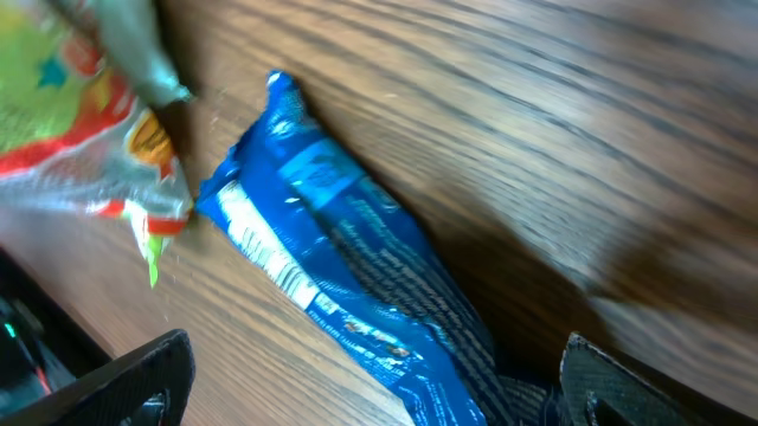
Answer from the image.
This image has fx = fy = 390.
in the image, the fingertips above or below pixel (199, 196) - below
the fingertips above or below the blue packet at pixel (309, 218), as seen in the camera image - below
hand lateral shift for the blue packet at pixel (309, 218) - 2.1 cm left
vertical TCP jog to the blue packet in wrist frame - 1.9 cm up
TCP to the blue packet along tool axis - 3.6 cm
